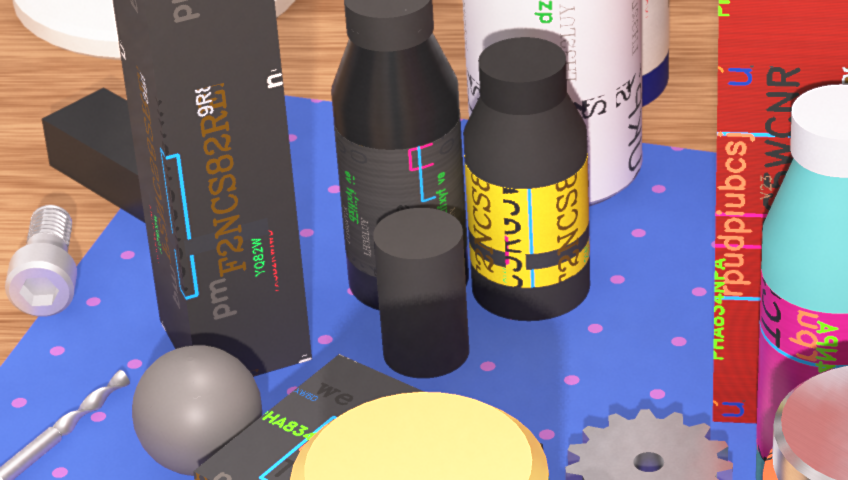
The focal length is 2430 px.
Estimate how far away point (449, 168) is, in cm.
84.8
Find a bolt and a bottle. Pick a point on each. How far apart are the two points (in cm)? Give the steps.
Bolt: pixel (43, 265), depth: about 87.0 cm
Bottle: pixel (394, 128), depth: about 82.8 cm
Offset across the image: about 13.5 cm
Depth offset = 87.0 - 82.8 = 4.2 cm
Total distance = sqrt(offset across the image^2 + depth offset^2) = sqrt(13.5^2 + 4.2^2) = 14.1 cm
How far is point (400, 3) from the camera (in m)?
0.819
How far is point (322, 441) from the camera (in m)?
0.626
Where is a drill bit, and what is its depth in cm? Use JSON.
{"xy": [59, 429], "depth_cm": 82.4}
